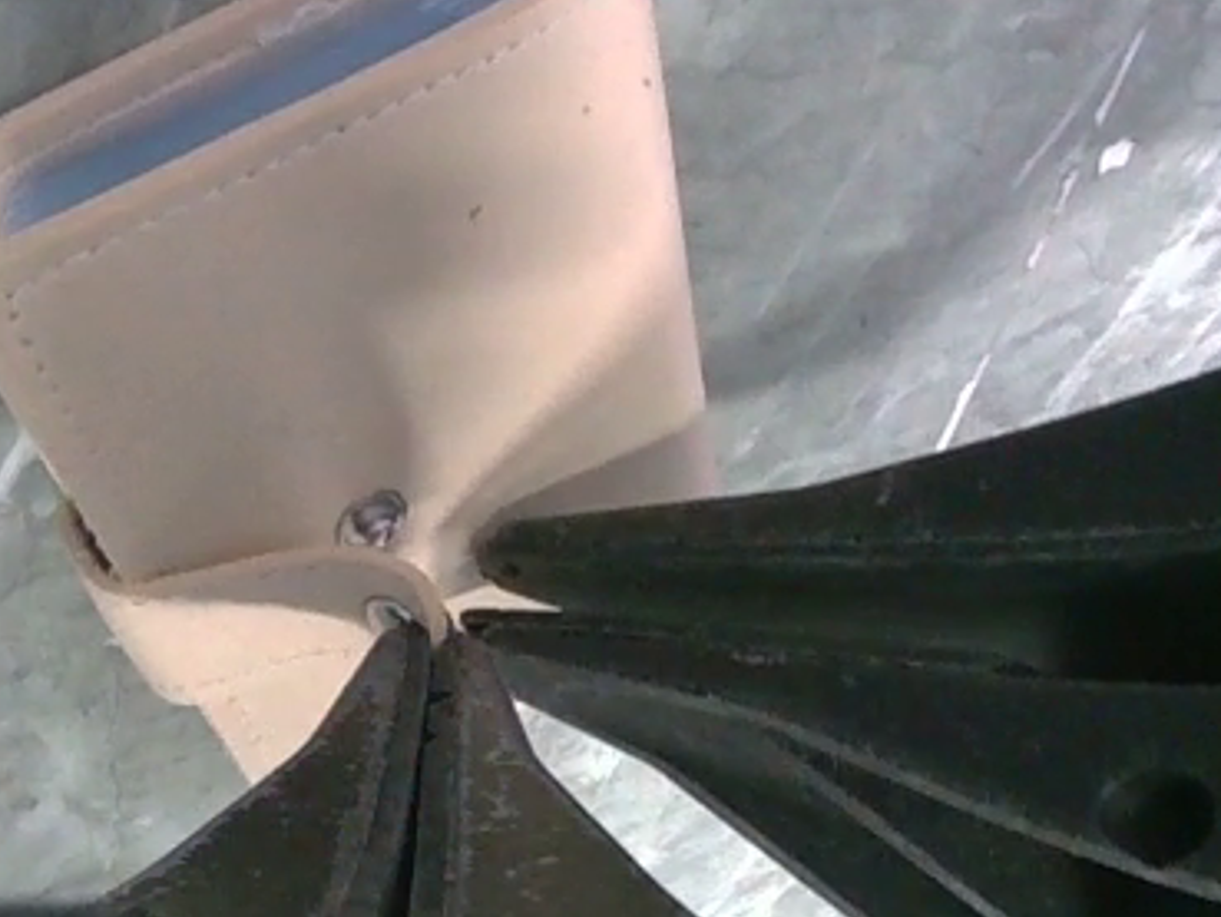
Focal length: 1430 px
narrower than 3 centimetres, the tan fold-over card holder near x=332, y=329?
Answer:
no
